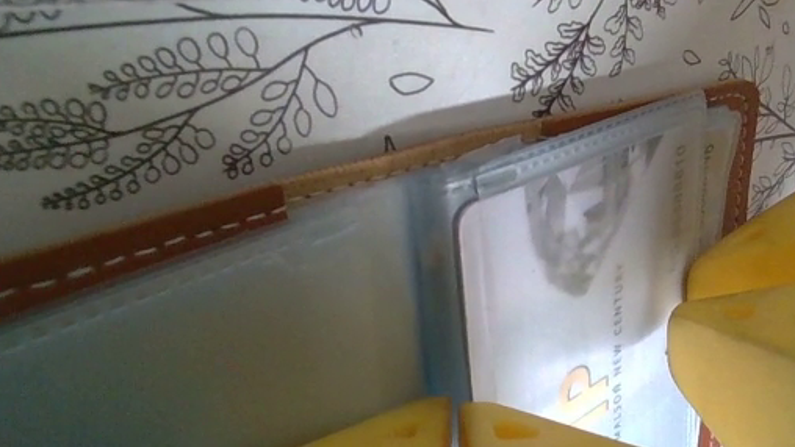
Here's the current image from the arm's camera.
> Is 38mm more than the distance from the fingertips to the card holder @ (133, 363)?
Nope.
